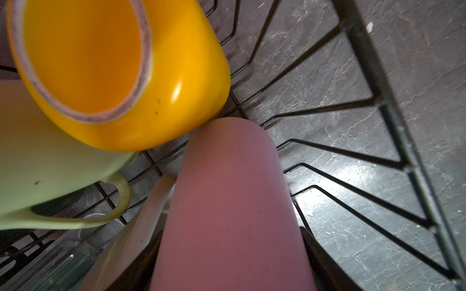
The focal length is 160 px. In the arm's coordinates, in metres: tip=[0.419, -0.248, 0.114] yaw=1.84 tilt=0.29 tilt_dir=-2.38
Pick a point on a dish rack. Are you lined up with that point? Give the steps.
Dish rack: at (350, 26)
Where the gripper would land: (243, 171)
Offset right in the picture ≈ 0.041 m
Offset up in the picture ≈ 0.092 m
Picture right, in the arm's axes = (cos(yaw), sin(yaw)) = (cos(1.84), sin(1.84)) = (-0.266, 0.964)
Picture up, in the arm's axes = (-sin(yaw), cos(yaw)) = (-0.964, -0.266)
Move = offset right · picture right + offset up · picture up = 0.041 · (-0.266, 0.964) + 0.092 · (-0.964, -0.266) = (-0.100, 0.015) m
New position = tip + move = (0.419, -0.248) + (-0.100, 0.015) = (0.319, -0.233) m
Distance to move = √((-0.100)² + 0.015²) = 0.101 m
Lined up (within 0.02 m)? 0.101 ≥ 0.02, so no
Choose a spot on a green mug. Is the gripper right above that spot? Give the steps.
Green mug: at (49, 165)
Where the gripper would land: (243, 171)
Offset right in the picture ≈ -0.104 m
Offset up in the picture ≈ 0.039 m
Picture right, in the arm's axes = (cos(yaw), sin(yaw)) = (cos(1.84), sin(1.84)) = (-0.266, 0.964)
Picture up, in the arm's axes = (-sin(yaw), cos(yaw)) = (-0.964, -0.266)
Move = offset right · picture right + offset up · picture up = -0.104 · (-0.266, 0.964) + 0.039 · (-0.964, -0.266) = (-0.010, -0.111) m
New position = tip + move = (0.419, -0.248) + (-0.010, -0.111) = (0.409, -0.359) m
Distance to move = √((-0.010)² + (-0.111)²) = 0.111 m
Lined up (within 0.02 m)? 0.111 ≥ 0.02, so no
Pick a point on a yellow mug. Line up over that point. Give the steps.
Yellow mug: at (123, 69)
Where the gripper would land: (243, 171)
Offset right in the picture ≈ -0.032 m
Offset up in the picture ≈ 0.082 m
Picture right, in the arm's axes = (cos(yaw), sin(yaw)) = (cos(1.84), sin(1.84)) = (-0.266, 0.964)
Picture up, in the arm's axes = (-sin(yaw), cos(yaw)) = (-0.964, -0.266)
Move = offset right · picture right + offset up · picture up = -0.032 · (-0.266, 0.964) + 0.082 · (-0.964, -0.266) = (-0.071, -0.053) m
New position = tip + move = (0.419, -0.248) + (-0.071, -0.053) = (0.348, -0.301) m
Distance to move = √((-0.071)² + (-0.053)²) = 0.089 m
Lined up to begin with (within 0.02 m)? 0.089 ≥ 0.02, so no
